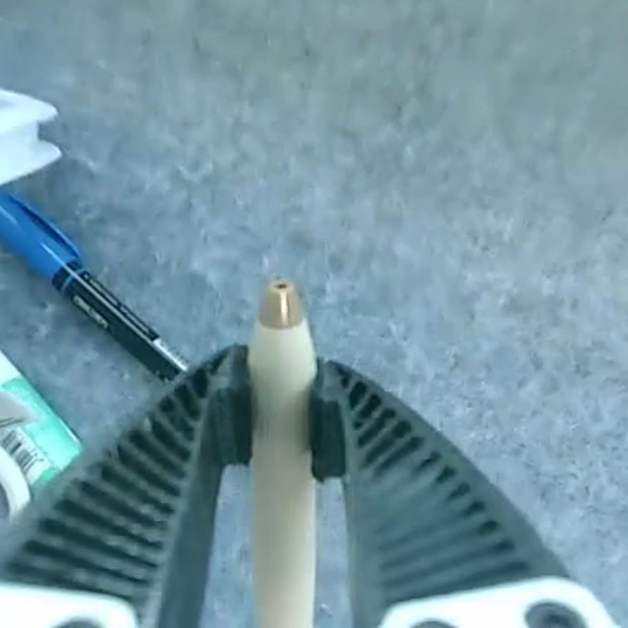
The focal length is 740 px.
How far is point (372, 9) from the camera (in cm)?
29.8
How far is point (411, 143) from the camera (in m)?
0.28
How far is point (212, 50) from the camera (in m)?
0.29
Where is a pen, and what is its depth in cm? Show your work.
Location: (281, 390)
Edges: (252, 453), (311, 453)
Span in the image = 311 - 252 = 59 px
Physical span ≈ 1.0 cm
Depth = focal length · physical span / span in the image = 740 · 1.0 / 59 = 12.5 cm
